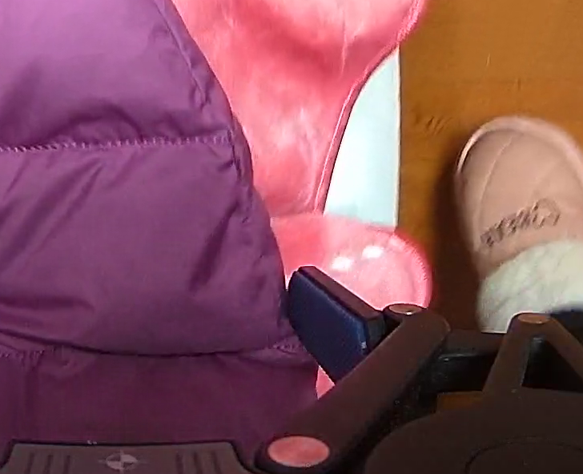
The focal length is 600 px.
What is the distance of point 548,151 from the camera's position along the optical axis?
0.437 meters

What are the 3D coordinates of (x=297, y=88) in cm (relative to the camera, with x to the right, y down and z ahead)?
(0.4, -7.2, 28.5)

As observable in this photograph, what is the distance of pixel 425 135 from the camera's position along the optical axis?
0.546 metres

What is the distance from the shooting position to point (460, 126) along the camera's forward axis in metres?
0.528

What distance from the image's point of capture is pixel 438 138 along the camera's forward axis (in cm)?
53.9

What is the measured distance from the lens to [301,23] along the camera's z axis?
0.850 ft

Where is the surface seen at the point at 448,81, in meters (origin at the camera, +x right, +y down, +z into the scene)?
(0.149, -0.136, 0.525)

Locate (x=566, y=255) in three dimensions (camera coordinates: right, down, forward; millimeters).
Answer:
(189, 18, 377)

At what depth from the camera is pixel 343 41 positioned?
278 mm

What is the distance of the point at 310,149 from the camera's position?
0.302m

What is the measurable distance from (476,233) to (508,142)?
0.252ft

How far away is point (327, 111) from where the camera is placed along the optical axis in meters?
0.309

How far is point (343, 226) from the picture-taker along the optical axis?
0.297 meters
